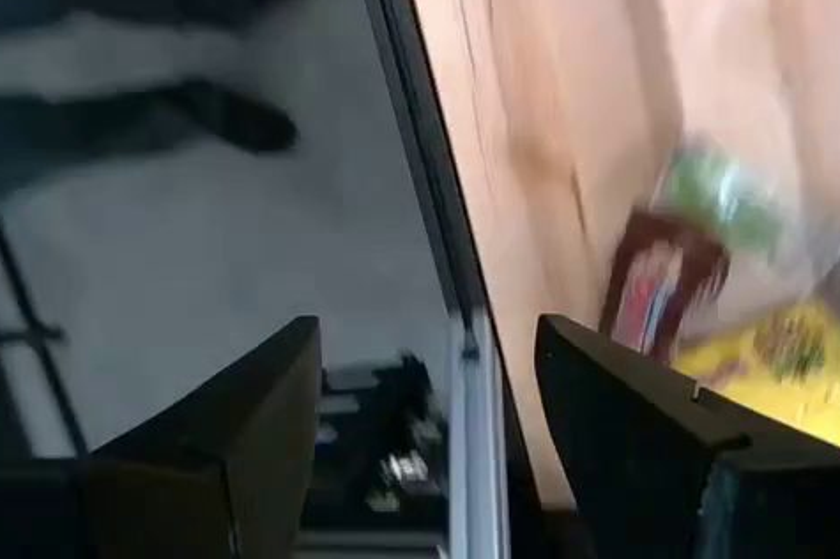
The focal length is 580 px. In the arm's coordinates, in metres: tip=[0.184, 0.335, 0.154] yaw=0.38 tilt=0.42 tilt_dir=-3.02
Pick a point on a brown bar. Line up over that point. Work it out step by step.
Brown bar: pixel (655, 283)
Spot straight below the gripper: (552, 199)
Gap right in the picture ≈ 0.046 m
Gap up in the picture ≈ -0.033 m
Picture right, in the arm's axes = (cos(yaw), sin(yaw)) = (cos(0.38), sin(0.38)) = (0.929, 0.371)
Picture up, in the arm's axes = (-sin(yaw), cos(yaw)) = (-0.371, 0.929)
Move = gap right × picture right + gap up × picture up = 0.046 × (0.929, 0.371) + (-0.033) × (-0.371, 0.929) = (0.055, -0.014) m
Target = tip + move = (0.184, 0.335) + (0.055, -0.014) = (0.239, 0.321) m
Length of the move = √(0.055² + (-0.014)²) = 0.057 m
Lined up before moving (within 0.02 m)? 0.057 ≥ 0.02, so no
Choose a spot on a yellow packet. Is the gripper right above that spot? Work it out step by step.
Yellow packet: pixel (770, 347)
Spot straight below the gripper: (552, 199)
Gap right in the picture ≈ 0.090 m
Gap up in the picture ≈ -0.052 m
Picture right, in the arm's axes = (cos(yaw), sin(yaw)) = (cos(0.38), sin(0.38)) = (0.929, 0.371)
Picture up, in the arm's axes = (-sin(yaw), cos(yaw)) = (-0.371, 0.929)
Move = gap right × picture right + gap up × picture up = 0.090 × (0.929, 0.371) + (-0.052) × (-0.371, 0.929) = (0.103, -0.015) m
Target = tip + move = (0.184, 0.335) + (0.103, -0.015) = (0.287, 0.320) m
Length of the move = √(0.103² + (-0.015)²) = 0.104 m
Lined up (within 0.02 m)? 0.104 ≥ 0.02, so no
